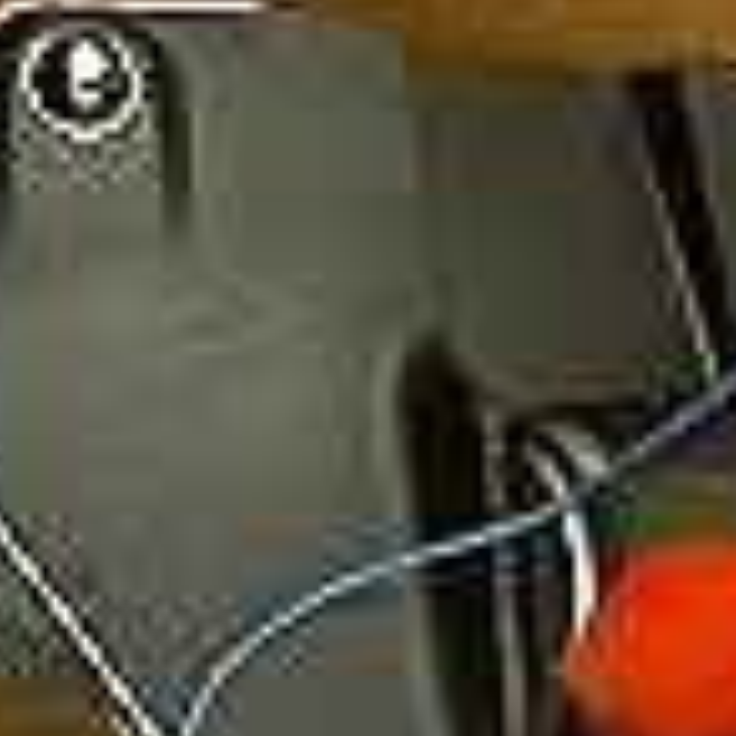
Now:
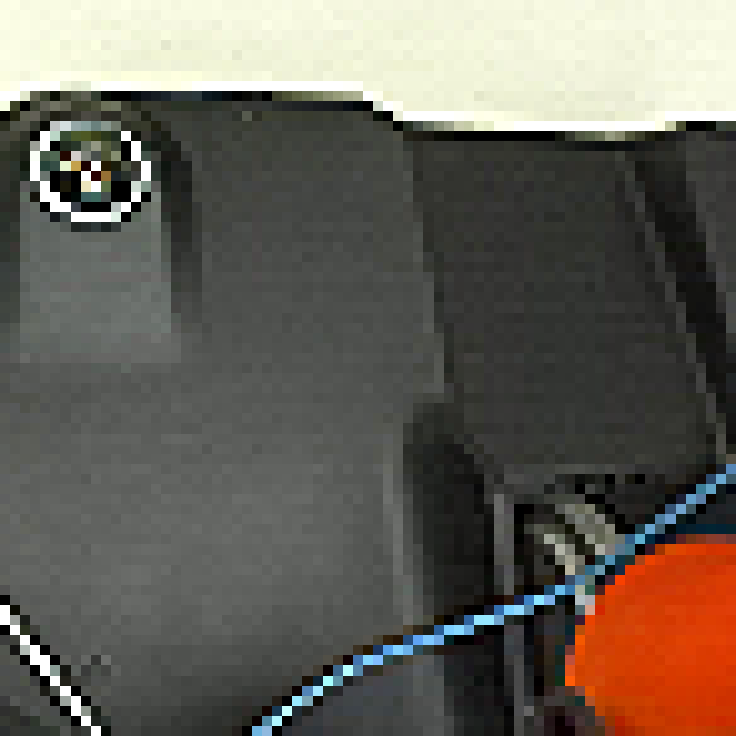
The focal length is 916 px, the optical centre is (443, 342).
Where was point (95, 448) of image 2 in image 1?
[85, 363]
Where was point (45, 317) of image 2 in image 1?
[34, 231]
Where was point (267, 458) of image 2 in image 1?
[257, 378]
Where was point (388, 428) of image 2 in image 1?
[379, 351]
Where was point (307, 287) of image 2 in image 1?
[300, 209]
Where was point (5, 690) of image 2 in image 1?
out of view
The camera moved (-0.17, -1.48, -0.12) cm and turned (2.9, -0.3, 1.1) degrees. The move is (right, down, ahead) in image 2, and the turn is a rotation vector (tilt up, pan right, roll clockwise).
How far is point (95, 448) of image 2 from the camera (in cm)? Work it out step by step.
Match in image 1: (85, 363)
Lens distortion: small
With the camera's turn undone = (85, 363) rotated by (-2.9, 0.3, -1.1) degrees = (90, 416)
Disparity in y = 416 - 448 = -32 px
Pixels from centre = 416 - 342 = 74 px
Depth = (focal length * move down - pixels from centre * move ahead) / disparity = (916 * (-1.48) - 74 * (-0.12)) / (-32) = (-1355.68 - (-8.88)) / (-32) = -1346.8 / (-32) = 42.1 cm
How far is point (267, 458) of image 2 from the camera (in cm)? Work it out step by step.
Match in image 1: (257, 378)
Lens distortion: small
With the camera's turn undone = (257, 378) rotated by (-2.9, 0.3, -1.1) degrees = (263, 428)
Disparity in y = 428 - 458 = -30 px
Pixels from centre = 428 - 342 = 86 px
Depth = (focal length * move down - pixels from centre * move ahead) / disparity = (916 * (-1.48) - 86 * (-0.12)) / (-30) = (-1355.68 - (-10.32)) / (-30) = -1345.36 / (-30) = 44.8 cm
